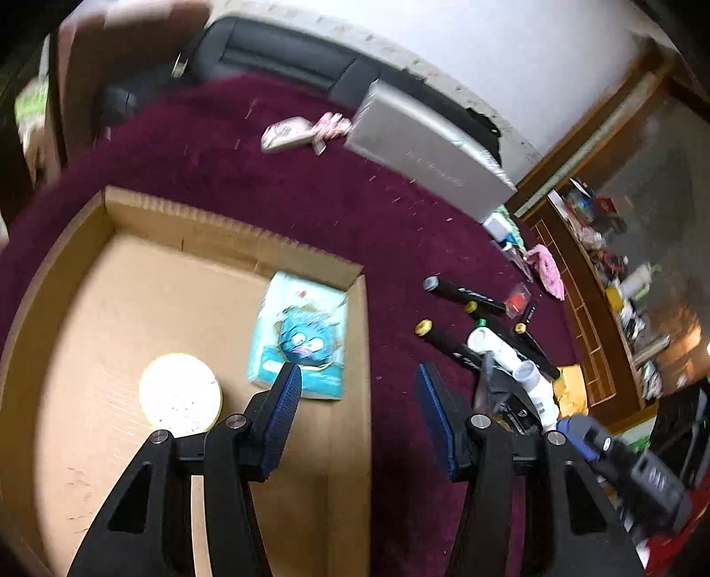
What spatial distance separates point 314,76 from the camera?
95.5 cm

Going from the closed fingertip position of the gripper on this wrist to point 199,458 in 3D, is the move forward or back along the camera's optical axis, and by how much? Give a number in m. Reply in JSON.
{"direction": "back", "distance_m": 0.068}

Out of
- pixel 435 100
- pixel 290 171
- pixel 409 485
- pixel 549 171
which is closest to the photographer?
pixel 409 485

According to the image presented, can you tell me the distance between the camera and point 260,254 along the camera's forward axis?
0.562 ft

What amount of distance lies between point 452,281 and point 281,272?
218mm

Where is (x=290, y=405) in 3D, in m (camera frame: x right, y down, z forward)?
(-0.025, 0.041, 0.098)

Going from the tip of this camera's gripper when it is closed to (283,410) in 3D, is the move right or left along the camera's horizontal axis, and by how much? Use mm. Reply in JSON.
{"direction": "left", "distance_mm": 26}

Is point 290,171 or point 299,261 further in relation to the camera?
point 290,171

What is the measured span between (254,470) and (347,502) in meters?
0.089

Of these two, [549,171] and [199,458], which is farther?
[549,171]

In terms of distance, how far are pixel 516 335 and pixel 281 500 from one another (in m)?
0.326

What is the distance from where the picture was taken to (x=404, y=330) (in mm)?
238

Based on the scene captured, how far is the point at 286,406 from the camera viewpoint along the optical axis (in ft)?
0.309

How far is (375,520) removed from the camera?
0.137 metres

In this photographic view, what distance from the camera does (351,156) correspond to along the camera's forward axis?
0.361 meters

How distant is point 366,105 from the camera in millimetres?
323

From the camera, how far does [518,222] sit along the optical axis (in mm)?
638

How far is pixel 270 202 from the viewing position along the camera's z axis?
0.785ft

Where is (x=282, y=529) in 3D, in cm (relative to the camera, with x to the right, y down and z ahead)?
(-4.2, 13.1, 11.1)

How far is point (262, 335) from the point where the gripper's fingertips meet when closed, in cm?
6.0

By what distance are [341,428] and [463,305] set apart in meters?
0.217

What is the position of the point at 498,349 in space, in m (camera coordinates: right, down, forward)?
(0.150, 0.051, 0.255)

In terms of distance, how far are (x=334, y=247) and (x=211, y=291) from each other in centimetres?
12.2

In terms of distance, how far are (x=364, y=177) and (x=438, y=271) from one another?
0.162 meters

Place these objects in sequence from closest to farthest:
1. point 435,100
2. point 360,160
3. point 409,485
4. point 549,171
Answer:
point 409,485, point 360,160, point 435,100, point 549,171

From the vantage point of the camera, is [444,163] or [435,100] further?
[435,100]

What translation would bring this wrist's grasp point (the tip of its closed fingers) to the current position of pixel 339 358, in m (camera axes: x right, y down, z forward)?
(-0.010, 0.002, 0.037)
